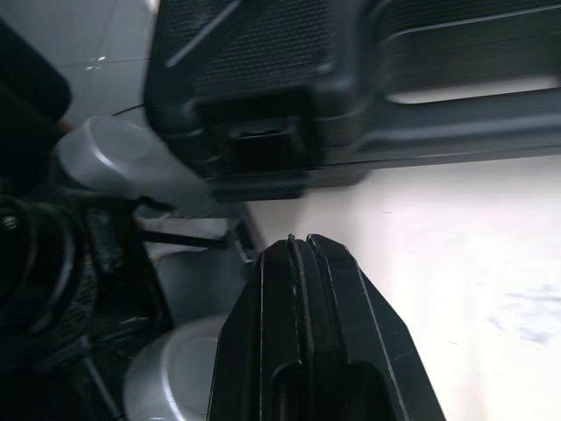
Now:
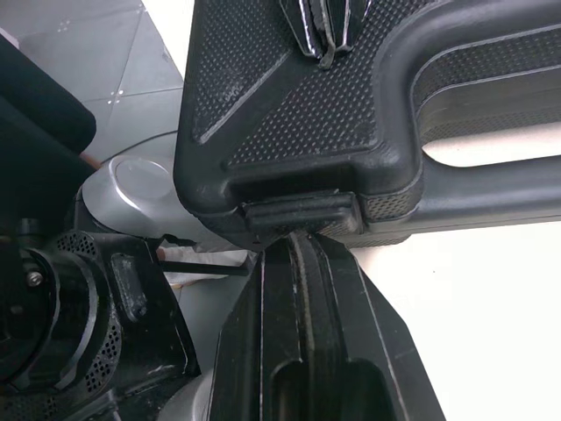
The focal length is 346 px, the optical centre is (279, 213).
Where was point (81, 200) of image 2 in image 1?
[56, 158]
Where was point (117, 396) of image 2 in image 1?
[91, 342]
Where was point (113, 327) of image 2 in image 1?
[88, 276]
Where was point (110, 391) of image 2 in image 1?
[84, 337]
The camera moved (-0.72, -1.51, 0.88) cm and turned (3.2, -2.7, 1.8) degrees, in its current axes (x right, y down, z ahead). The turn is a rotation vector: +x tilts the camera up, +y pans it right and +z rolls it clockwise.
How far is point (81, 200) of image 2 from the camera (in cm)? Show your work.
Match in image 1: (56, 158)
Lens distortion: small
Corrected for the turn = (56, 158) rotated by (-3.2, 2.7, -1.8) degrees = (79, 185)
Disparity in y = 185 - 200 = -15 px
Pixels from centre = 185 - 213 = -28 px
Depth = (focal length * move down - pixels from centre * move ahead) / disparity = (346 * (-1.51) - (-28) * 0.88) / (-15) = (-522.46 - (-24.64)) / (-15) = -497.82 / (-15) = 33.2 cm
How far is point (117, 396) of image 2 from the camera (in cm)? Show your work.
Match in image 1: (91, 342)
Lens distortion: small
Corrected for the turn = (91, 342) rotated by (-3.2, 2.7, -1.8) degrees = (112, 367)
Disparity in y = 367 - 396 = -29 px
Pixels from centre = 367 - 213 = 154 px
Depth = (focal length * move down - pixels from centre * move ahead) / disparity = (346 * (-1.51) - 154 * 0.88) / (-29) = (-522.46 - 135.52) / (-29) = -657.98 / (-29) = 22.7 cm
